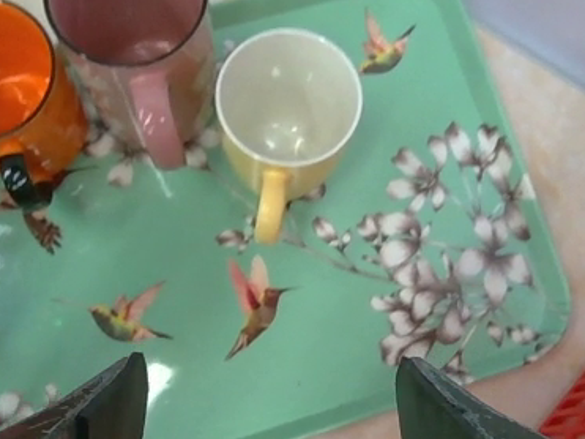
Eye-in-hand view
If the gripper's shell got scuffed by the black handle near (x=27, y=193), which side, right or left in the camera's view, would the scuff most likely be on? left
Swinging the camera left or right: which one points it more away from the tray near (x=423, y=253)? left
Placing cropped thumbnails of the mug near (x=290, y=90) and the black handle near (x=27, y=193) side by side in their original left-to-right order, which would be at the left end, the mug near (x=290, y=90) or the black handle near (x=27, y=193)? the black handle
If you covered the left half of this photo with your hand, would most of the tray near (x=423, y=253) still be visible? yes
